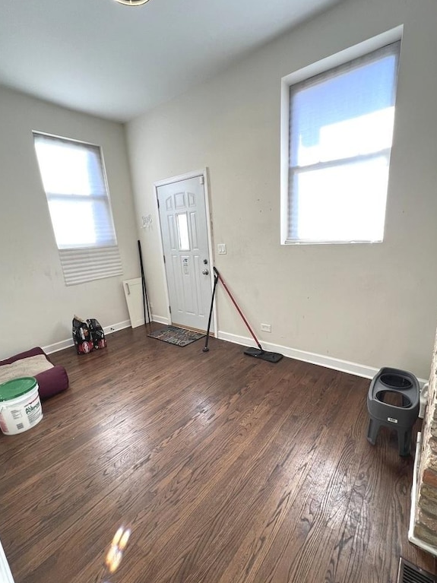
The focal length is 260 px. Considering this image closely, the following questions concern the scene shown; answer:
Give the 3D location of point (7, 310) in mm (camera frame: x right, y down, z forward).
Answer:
(-2398, 224, 3017)

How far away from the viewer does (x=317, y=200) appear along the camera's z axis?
2.41 meters

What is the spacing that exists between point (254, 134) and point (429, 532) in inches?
119

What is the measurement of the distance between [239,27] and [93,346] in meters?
3.60

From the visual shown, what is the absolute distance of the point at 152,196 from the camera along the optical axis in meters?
3.77

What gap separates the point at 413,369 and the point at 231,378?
155 cm

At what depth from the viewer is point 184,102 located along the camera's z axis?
10.0ft

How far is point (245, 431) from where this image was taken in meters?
1.75

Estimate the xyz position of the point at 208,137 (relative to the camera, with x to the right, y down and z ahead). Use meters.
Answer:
(-0.10, -1.70, 2.91)

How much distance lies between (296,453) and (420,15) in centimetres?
293

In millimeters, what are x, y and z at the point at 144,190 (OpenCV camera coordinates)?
(-1088, -1481, 3863)

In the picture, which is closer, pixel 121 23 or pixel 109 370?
pixel 121 23

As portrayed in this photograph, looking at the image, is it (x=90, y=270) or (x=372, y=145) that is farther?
(x=90, y=270)

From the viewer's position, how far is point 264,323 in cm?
290

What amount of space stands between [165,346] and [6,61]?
3.14 meters

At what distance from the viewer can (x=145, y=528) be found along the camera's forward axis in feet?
3.97

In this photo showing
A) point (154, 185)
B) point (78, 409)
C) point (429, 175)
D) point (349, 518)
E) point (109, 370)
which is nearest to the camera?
point (349, 518)

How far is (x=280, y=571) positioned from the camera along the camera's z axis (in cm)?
100

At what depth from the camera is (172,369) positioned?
105 inches

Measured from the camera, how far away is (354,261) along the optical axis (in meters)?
2.19

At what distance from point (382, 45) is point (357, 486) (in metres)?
2.97

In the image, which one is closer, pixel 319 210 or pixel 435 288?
pixel 435 288

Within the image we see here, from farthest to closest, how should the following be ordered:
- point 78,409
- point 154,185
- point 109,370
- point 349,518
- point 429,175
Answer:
1. point 154,185
2. point 109,370
3. point 78,409
4. point 429,175
5. point 349,518
